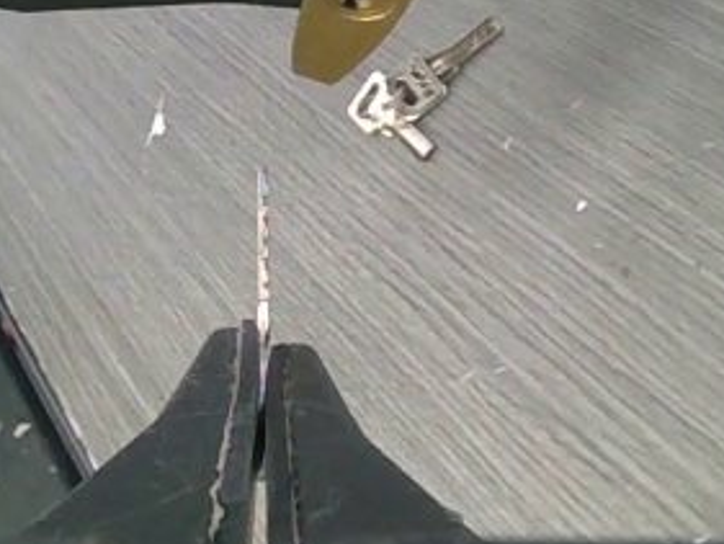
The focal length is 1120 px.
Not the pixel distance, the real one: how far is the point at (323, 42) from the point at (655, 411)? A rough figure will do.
5 in
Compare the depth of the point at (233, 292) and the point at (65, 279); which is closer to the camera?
The point at (233, 292) sits closer.
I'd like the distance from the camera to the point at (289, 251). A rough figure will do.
Its depth is about 15 in.
